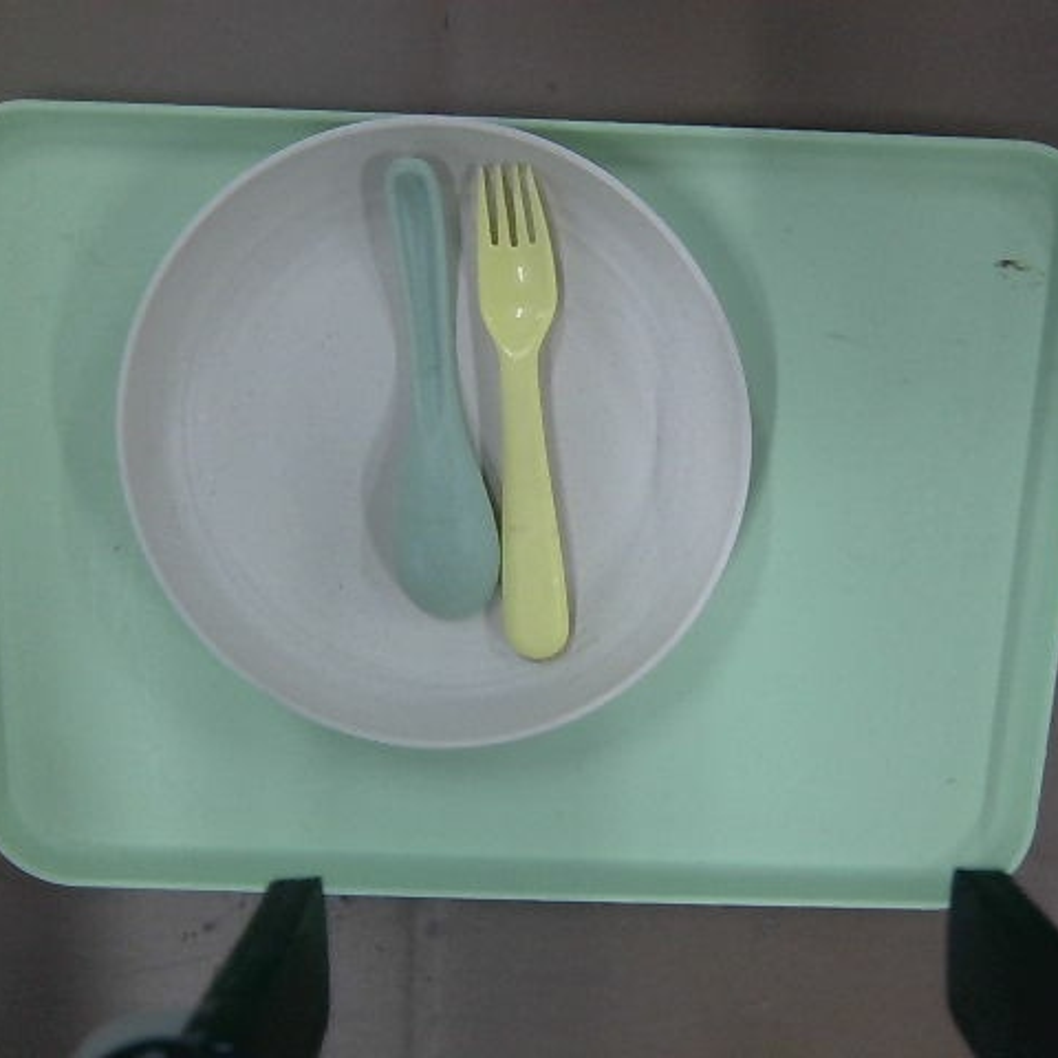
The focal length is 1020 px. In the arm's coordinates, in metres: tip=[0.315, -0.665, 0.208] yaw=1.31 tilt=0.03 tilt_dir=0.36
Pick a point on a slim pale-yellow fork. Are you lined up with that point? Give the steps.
Slim pale-yellow fork: pixel (519, 296)
Spot straight below the gripper: (583, 626)
Offset right in the image ≈ -0.018 m
Offset up in the image ≈ 0.111 m
Image right, in the arm's axes = (cos(yaw), sin(yaw)) = (cos(1.31), sin(1.31)) = (0.258, 0.966)
Image up, in the arm's axes = (-sin(yaw), cos(yaw)) = (-0.966, 0.258)
Move = offset right × image right + offset up × image up = -0.018 × (0.258, 0.966) + 0.111 × (-0.966, 0.258) = (-0.112, 0.011) m
Goal = tip + move = (0.315, -0.665) + (-0.112, 0.011) = (0.203, -0.654) m
Length of the move = √((-0.112)² + 0.011²) = 0.113 m
Lined up (within 0.02 m)? 0.113 ≥ 0.02, so no
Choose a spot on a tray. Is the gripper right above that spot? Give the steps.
Tray: pixel (832, 743)
Spot straight below the gripper: (583, 626)
Offset right in the image ≈ 0.088 m
Offset up in the image ≈ -0.048 m
Image right, in the arm's axes = (cos(yaw), sin(yaw)) = (cos(1.31), sin(1.31)) = (0.258, 0.966)
Image up, in the arm's axes = (-sin(yaw), cos(yaw)) = (-0.966, 0.258)
Move = offset right × image right + offset up × image up = 0.088 × (0.258, 0.966) + (-0.048) × (-0.966, 0.258) = (0.069, 0.073) m
Goal = tip + move = (0.315, -0.665) + (0.069, 0.073) = (0.384, -0.592) m
Length of the move = √(0.069² + 0.073²) = 0.100 m
Lined up (within 0.02 m)? 0.100 ≥ 0.02, so no
